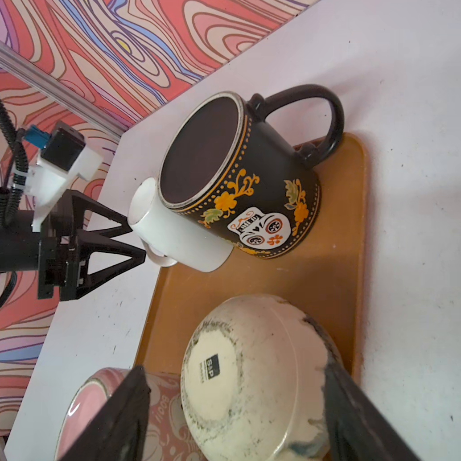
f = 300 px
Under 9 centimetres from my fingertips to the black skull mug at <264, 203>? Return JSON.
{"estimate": false}
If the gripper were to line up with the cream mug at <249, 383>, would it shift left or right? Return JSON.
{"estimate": "right"}
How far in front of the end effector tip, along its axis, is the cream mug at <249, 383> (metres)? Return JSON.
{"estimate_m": 0.039}
